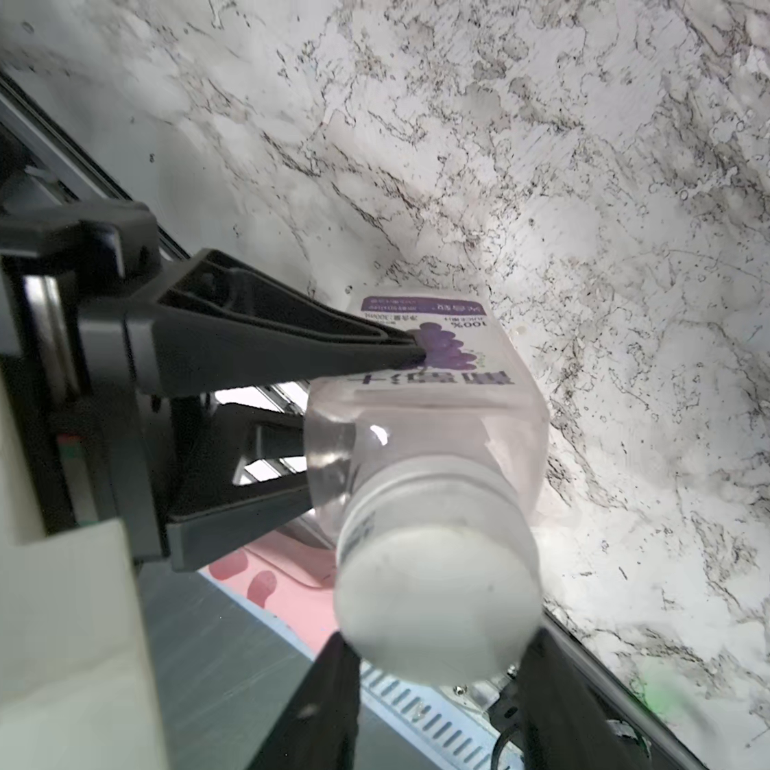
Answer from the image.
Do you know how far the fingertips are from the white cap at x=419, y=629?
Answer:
Roughly 1.8cm.
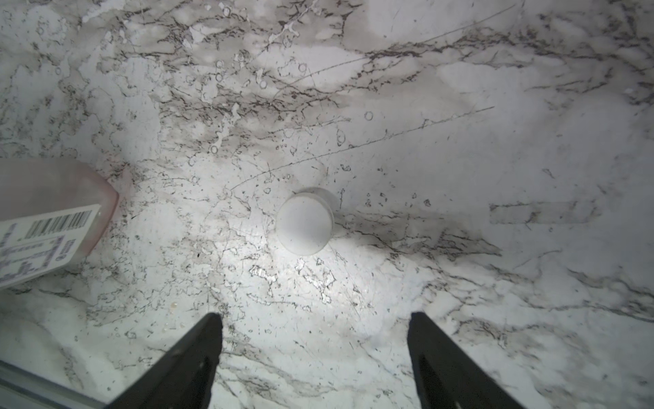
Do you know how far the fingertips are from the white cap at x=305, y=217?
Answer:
Roughly 6.7cm.
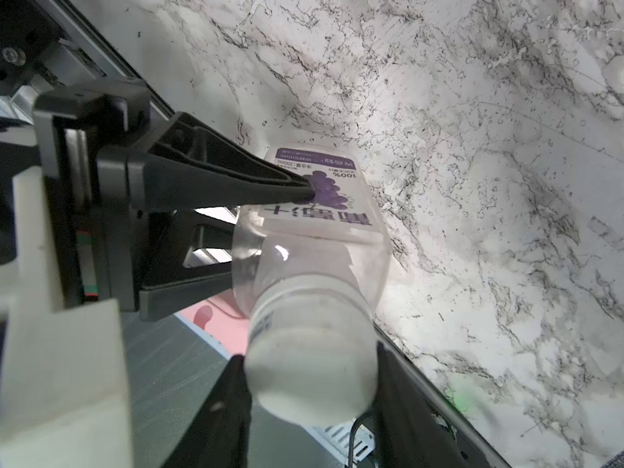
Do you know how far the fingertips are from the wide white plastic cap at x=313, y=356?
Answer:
Roughly 2.0cm.
